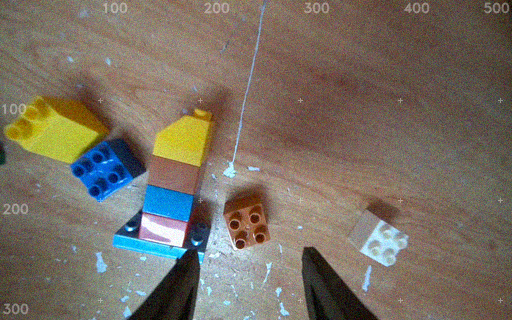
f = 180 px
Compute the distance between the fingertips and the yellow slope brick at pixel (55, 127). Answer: 15cm
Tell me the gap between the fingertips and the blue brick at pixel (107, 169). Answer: 12cm
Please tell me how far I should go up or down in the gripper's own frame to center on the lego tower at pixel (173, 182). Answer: Up 2cm
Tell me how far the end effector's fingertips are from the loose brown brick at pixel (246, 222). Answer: 5cm
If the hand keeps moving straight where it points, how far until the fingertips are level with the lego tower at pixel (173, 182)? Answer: 4cm
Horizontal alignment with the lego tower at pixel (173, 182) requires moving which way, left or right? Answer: Left
